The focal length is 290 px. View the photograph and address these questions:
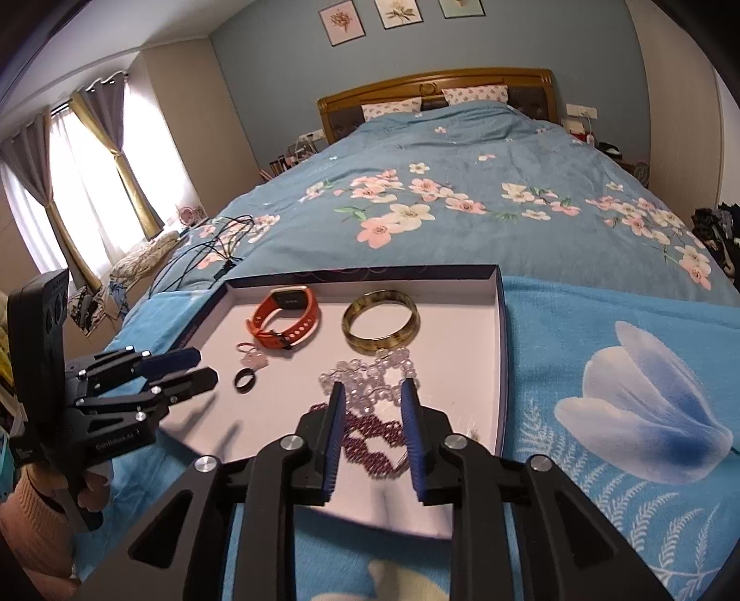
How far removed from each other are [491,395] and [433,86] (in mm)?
2124

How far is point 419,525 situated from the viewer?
4.58 inches

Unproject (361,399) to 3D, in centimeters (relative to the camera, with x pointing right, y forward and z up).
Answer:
(-0.6, 18.2, -5.2)

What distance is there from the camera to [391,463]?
0.146m

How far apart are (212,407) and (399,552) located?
0.188 meters

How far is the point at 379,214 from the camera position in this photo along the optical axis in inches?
19.77

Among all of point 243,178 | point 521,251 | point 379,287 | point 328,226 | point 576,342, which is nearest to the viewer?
point 576,342

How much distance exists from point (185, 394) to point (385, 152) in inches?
41.19

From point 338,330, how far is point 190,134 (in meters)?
2.672

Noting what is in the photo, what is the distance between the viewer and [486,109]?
1.229m

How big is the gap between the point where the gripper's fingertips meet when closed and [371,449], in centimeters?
4.8

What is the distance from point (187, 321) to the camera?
12.65 inches

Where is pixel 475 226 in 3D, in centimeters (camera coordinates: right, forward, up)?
(17.4, 43.8, 15.8)

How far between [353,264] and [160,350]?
314 millimetres

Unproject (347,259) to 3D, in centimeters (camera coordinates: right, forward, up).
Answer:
(-4.0, 45.1, 9.8)

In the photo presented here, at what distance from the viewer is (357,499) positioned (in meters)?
0.135

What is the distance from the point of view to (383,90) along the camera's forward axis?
1564mm

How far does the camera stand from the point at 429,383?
0.585 feet

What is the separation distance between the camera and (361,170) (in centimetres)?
75.8

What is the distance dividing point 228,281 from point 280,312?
9.6 centimetres

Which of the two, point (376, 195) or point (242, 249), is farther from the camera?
point (242, 249)

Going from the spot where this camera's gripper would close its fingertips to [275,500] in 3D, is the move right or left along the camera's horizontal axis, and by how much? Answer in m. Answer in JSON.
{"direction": "left", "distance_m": 0.023}

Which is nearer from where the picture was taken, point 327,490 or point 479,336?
point 327,490

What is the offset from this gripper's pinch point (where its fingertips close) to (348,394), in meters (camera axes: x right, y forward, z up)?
(-0.017, 0.057, -0.013)

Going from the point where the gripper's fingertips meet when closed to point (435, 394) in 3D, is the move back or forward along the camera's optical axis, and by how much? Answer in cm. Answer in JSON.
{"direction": "forward", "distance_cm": 4.2}

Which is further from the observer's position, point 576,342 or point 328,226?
point 328,226

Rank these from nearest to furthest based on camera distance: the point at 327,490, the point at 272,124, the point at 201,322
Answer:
the point at 327,490, the point at 201,322, the point at 272,124
